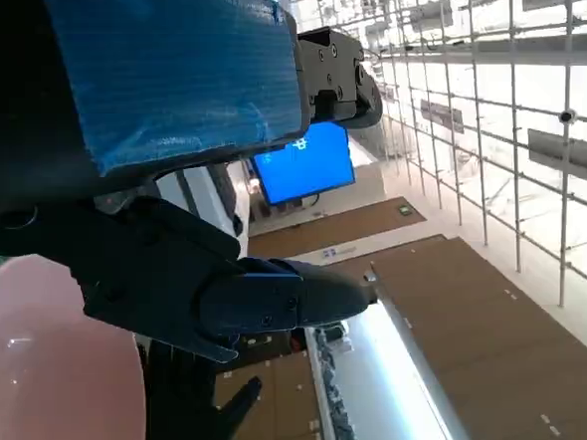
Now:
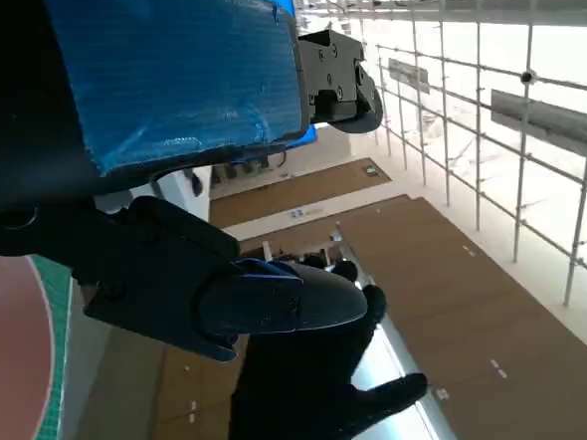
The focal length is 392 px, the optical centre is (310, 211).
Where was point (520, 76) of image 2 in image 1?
[559, 115]
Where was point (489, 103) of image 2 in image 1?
[526, 142]
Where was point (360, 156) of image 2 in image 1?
[393, 195]
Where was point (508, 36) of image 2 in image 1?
[545, 76]
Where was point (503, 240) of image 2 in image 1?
[548, 283]
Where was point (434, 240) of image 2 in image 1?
[472, 282]
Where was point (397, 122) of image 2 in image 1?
[431, 162]
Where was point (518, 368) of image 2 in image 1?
[573, 426]
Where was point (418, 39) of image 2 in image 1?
[451, 81]
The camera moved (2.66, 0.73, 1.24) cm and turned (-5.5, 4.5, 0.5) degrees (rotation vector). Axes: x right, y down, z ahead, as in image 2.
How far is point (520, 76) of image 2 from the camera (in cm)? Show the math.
Same point in image 1: (559, 115)
Lens distortion: small
Corrected for the turn = (559, 115) rotated by (5.5, -4.5, -0.5) degrees = (523, 77)
Shift in x = 523 − 520 = 3 px, too small to triangulate
Depth by eye ≈ 278.9 cm
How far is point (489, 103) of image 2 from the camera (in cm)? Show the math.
Same point in image 1: (526, 142)
Lens distortion: small
Corrected for the turn = (526, 142) rotated by (5.5, -4.5, -0.5) degrees = (491, 104)
Shift in x = 491 − 489 = 2 px, too small to triangulate
Depth by eye ≈ 320.7 cm
